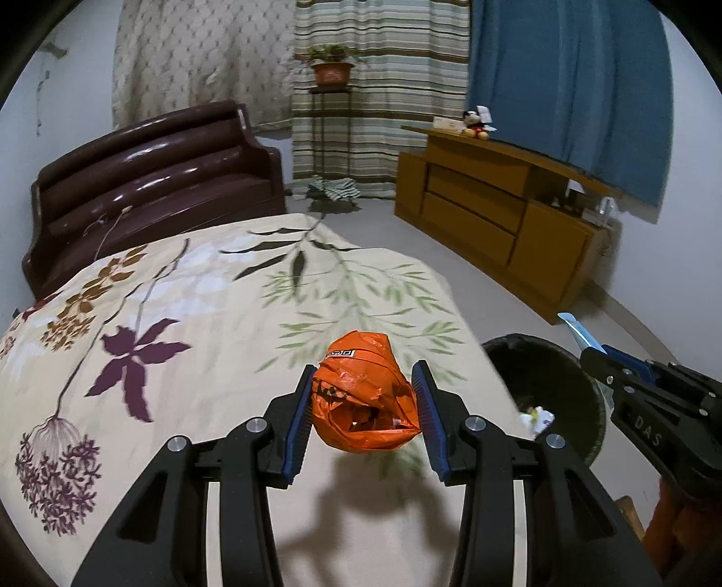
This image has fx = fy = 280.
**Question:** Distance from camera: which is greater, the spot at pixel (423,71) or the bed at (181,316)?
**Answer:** The spot at pixel (423,71).

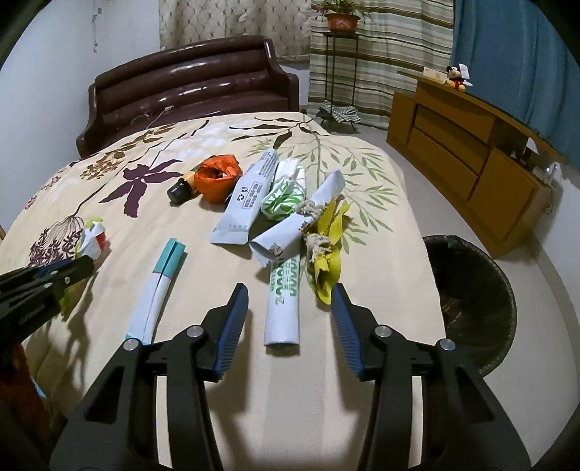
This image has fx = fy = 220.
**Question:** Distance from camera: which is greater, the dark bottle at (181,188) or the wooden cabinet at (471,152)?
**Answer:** The wooden cabinet.

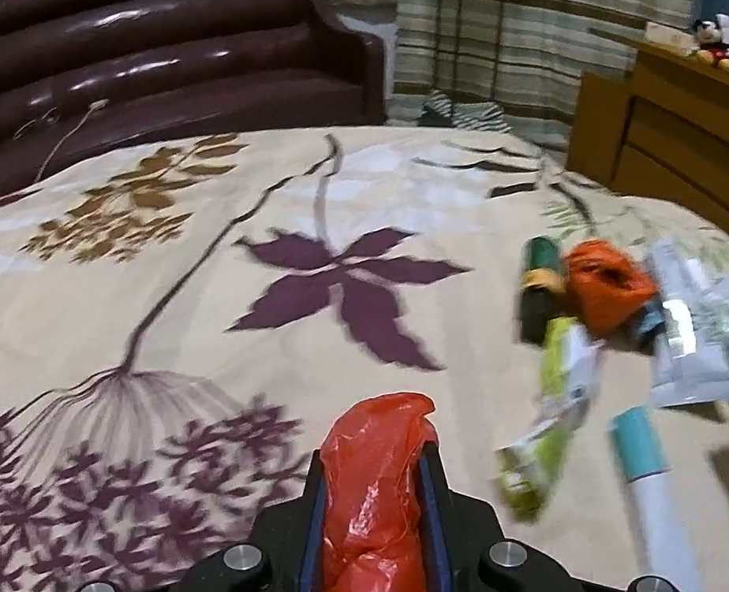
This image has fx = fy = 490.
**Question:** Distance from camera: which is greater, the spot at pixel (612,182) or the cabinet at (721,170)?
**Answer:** The spot at pixel (612,182).

